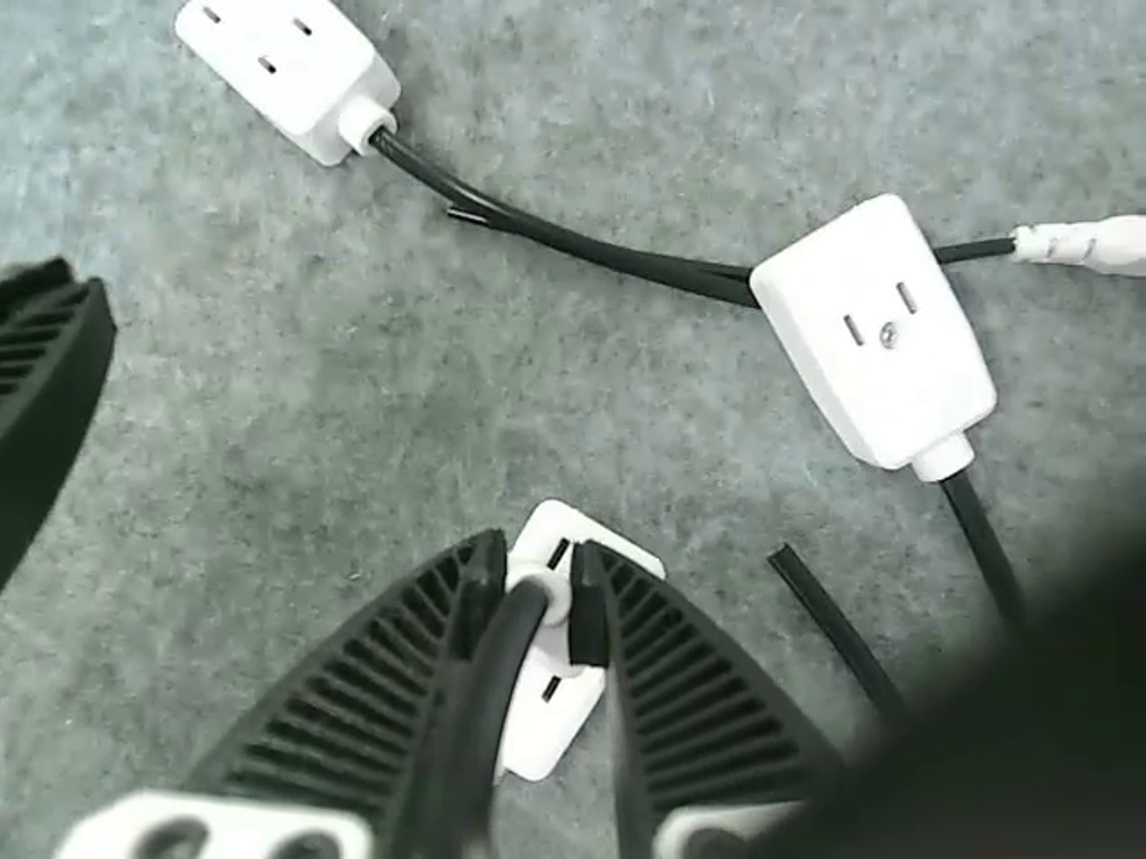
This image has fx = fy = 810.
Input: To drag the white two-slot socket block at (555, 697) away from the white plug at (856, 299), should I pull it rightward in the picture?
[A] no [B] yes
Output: [A] no
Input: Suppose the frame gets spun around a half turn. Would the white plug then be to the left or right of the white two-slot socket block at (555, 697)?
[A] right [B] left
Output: [B] left
